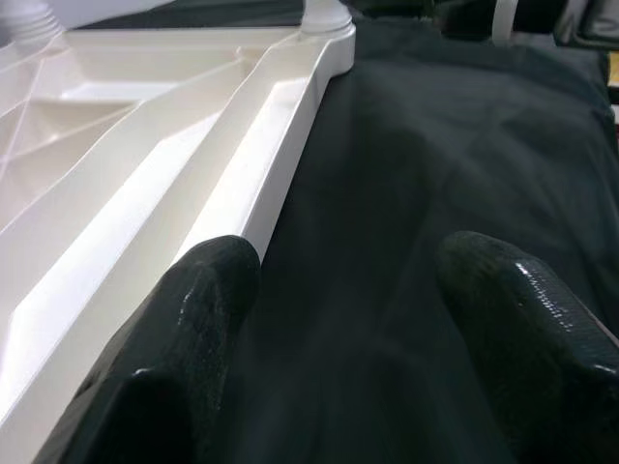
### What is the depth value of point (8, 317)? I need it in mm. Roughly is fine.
about 172 mm

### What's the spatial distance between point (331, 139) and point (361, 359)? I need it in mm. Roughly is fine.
about 178 mm

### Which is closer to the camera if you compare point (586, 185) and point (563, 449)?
point (563, 449)

